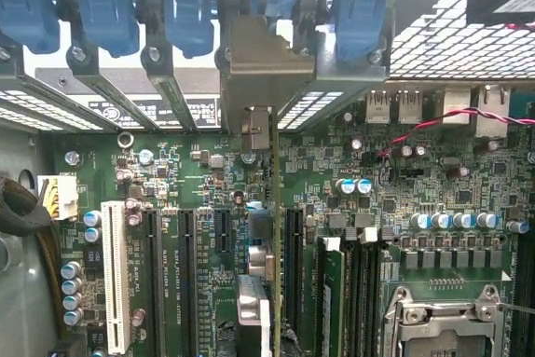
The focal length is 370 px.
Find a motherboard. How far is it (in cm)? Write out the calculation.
Position in the image: (399, 242)
Opposite edges: (60, 235), (514, 266)
Span in pixels = √((514 − 60)² + (266 − 235)²) = 455 px
True span ≈ 27.4 cm
Depth = focal length × true span ÷ span in pixels = 370 × 27.4 ÷ 455 = 22.3 cm
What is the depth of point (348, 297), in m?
0.22
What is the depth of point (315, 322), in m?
0.22
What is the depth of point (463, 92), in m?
0.18
